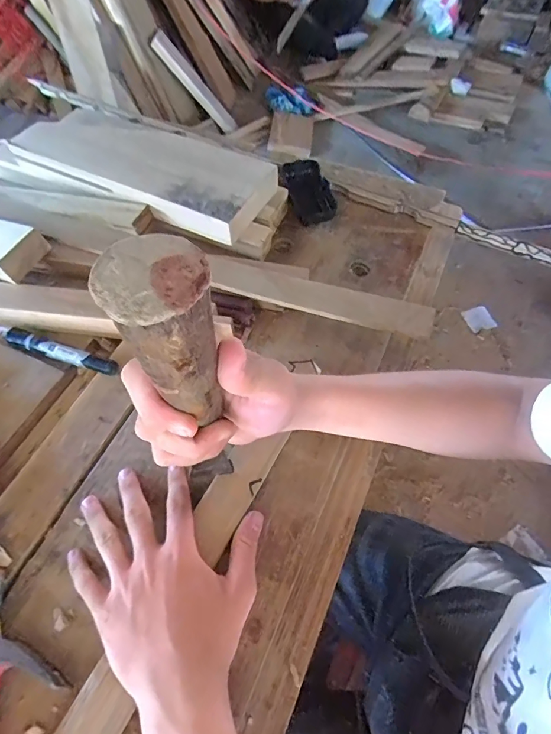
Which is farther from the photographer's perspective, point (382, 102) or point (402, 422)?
point (382, 102)

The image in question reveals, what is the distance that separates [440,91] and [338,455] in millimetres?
2411

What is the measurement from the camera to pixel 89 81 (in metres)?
1.715

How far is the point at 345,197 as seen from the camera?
0.555 m

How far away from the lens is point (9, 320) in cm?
44.2

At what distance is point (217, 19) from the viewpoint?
2.185 m

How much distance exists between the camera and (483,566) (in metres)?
0.478

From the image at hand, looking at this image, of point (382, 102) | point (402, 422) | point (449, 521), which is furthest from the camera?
point (382, 102)

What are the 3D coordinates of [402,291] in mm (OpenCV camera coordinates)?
(150, -89, 485)

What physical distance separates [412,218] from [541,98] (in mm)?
2223

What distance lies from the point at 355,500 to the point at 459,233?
361 millimetres

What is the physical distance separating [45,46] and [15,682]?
2514mm

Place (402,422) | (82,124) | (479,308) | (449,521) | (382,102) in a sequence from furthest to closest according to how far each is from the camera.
(382,102)
(479,308)
(449,521)
(82,124)
(402,422)

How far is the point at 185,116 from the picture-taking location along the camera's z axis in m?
2.040

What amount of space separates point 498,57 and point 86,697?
9.814 ft

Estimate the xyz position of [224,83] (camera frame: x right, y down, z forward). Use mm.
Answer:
(-286, -1591, 2308)

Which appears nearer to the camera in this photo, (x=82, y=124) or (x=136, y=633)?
(x=136, y=633)

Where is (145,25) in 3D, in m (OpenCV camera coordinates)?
(-0.591, -1.550, 1.868)

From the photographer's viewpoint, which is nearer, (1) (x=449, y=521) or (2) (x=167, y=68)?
(1) (x=449, y=521)

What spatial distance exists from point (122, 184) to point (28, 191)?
0.158m

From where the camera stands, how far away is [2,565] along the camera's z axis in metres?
0.331

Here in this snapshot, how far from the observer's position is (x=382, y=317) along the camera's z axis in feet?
1.296

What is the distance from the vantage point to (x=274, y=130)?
2083 millimetres
